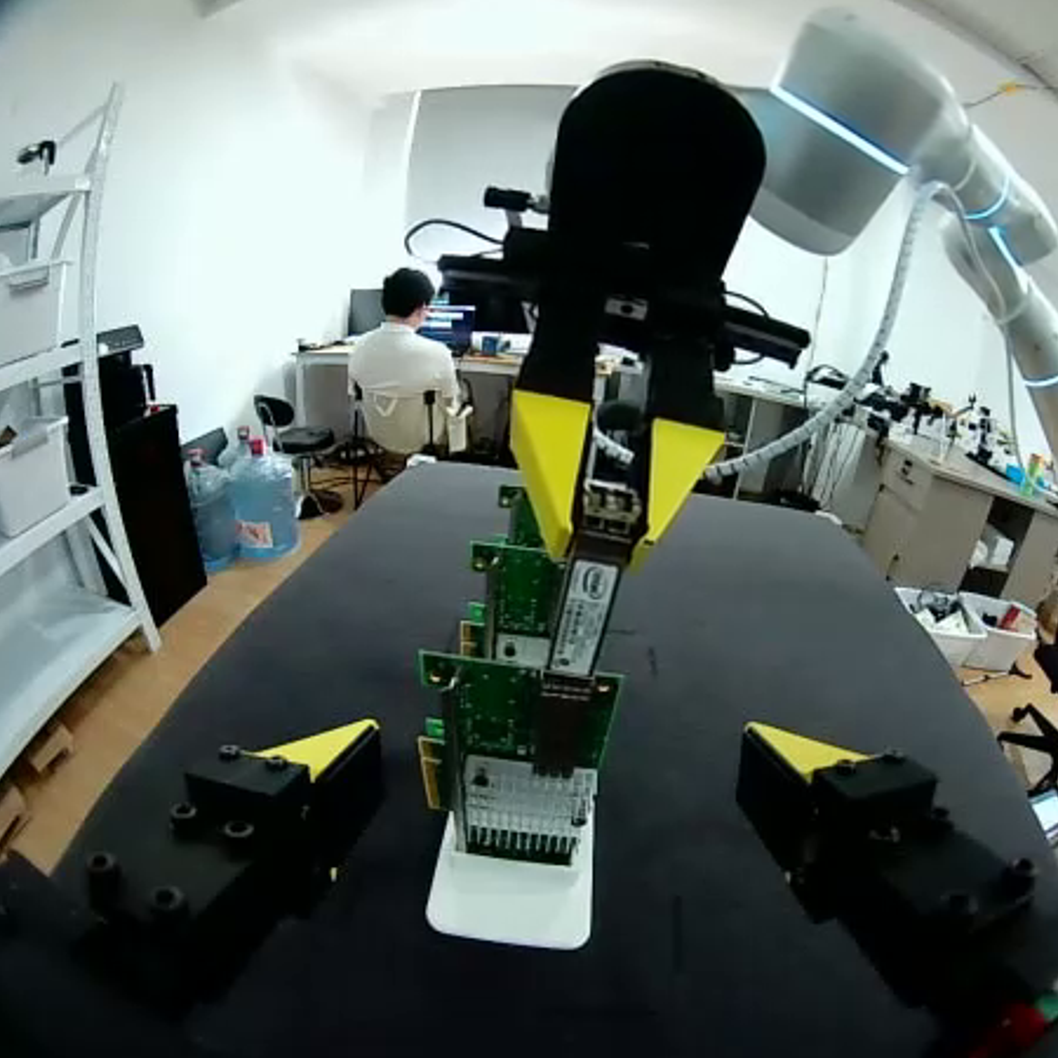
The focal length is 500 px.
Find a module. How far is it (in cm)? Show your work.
Pixel: (513, 751)
Edges: (421, 653), (618, 699)
Span in the image = sqrt((618 - 421)^2 + (699 - 653)^2) = 202 px
Real span: about 6.5 cm
Depth = focal length * real span / span in the image = 500 * 6.5 / 202 = 16.1 cm
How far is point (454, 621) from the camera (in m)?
0.409
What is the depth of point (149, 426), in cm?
117.2
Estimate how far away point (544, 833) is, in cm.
18.4
